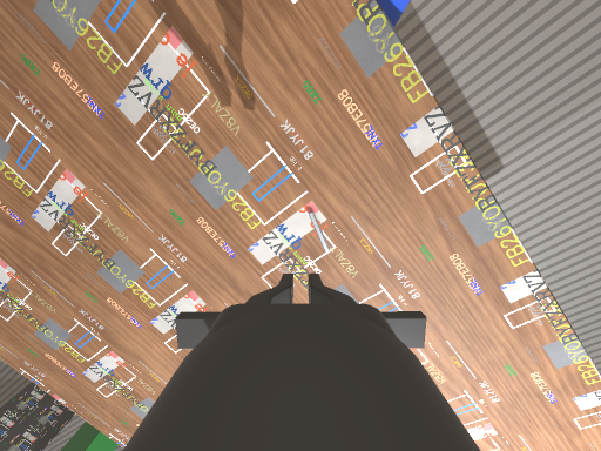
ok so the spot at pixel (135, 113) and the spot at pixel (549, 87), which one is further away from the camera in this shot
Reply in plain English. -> I'd go with the spot at pixel (549, 87).
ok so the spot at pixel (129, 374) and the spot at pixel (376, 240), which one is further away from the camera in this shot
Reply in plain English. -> I'd go with the spot at pixel (129, 374).
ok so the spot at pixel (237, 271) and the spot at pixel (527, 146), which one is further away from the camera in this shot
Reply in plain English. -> I'd go with the spot at pixel (527, 146).
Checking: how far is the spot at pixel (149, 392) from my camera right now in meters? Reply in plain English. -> I'd say 0.391 m.
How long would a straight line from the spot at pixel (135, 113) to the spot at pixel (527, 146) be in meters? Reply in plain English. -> Best guess: 1.272 m.
